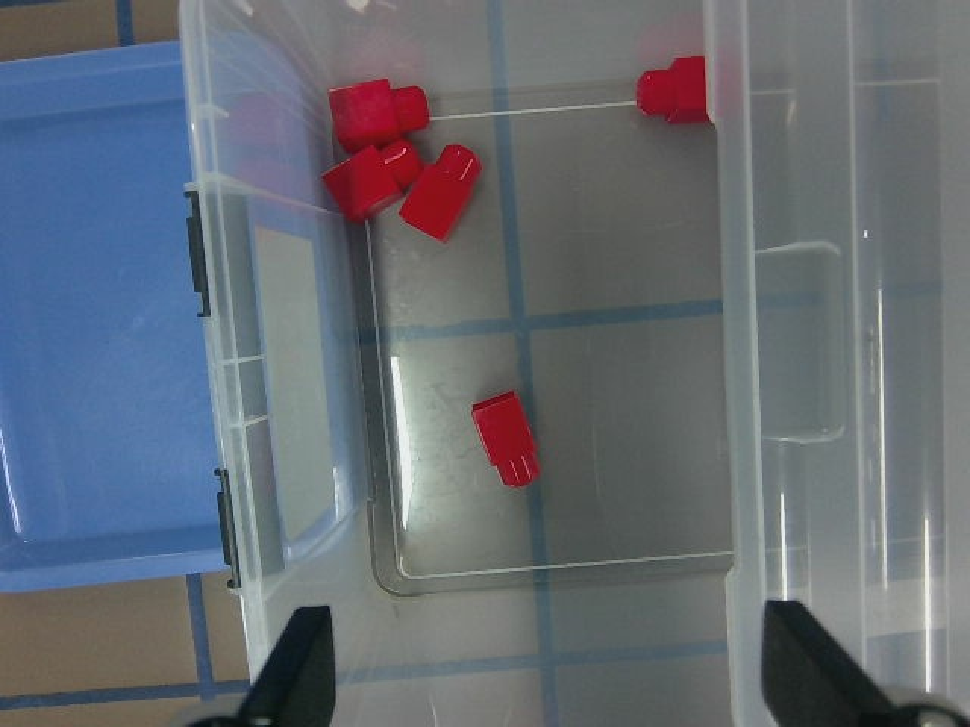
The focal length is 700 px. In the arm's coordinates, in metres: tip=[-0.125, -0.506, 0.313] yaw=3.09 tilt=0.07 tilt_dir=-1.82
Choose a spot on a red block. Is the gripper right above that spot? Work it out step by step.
Red block: at (503, 430)
Spot straight below the gripper: (507, 437)
Gap right in the picture ~ -0.002 m
Gap up in the picture ~ 0.004 m
Picture right, in the arm's axes = (cos(yaw), sin(yaw)) = (cos(3.09), sin(3.09)) = (-0.999, 0.052)
Picture up, in the arm's axes = (-sin(yaw), cos(yaw)) = (-0.052, -0.999)
Move = gap right * picture right + gap up * picture up = -0.002 * (-0.999, 0.052) + 0.004 * (-0.052, -0.999) = (0.002, -0.004) m
Goal = tip + move = (-0.125, -0.506) + (0.002, -0.004) = (-0.123, -0.510) m
Distance to move = sqrt(0.002**2 + (-0.004)**2) = 0.004 m
Lined up (within 0.02 m)? 0.004 < 0.02, so yes
